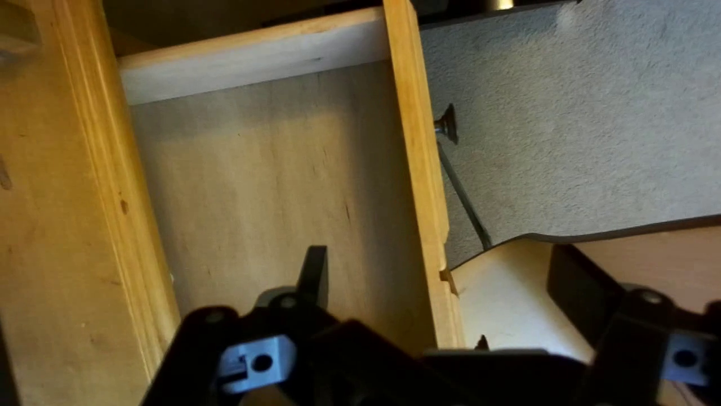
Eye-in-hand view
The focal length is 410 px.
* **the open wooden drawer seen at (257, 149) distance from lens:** 15 inches
